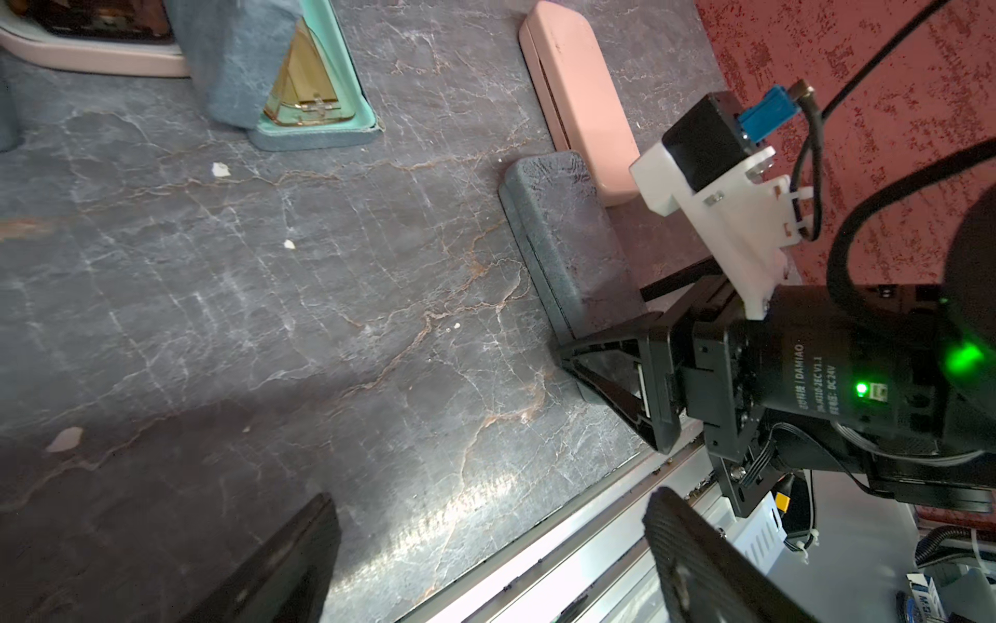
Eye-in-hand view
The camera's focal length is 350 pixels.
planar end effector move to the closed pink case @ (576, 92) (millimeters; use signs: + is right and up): +66, +107
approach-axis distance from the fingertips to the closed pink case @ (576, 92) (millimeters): 258
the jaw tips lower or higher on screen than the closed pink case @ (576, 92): lower
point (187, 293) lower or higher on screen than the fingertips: higher
